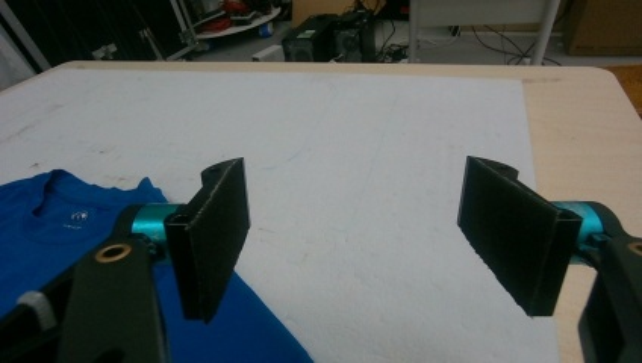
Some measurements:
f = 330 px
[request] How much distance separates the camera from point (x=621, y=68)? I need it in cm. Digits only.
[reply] 153.1
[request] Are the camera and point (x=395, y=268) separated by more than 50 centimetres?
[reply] nope
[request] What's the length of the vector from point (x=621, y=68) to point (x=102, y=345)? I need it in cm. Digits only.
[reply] 213.8
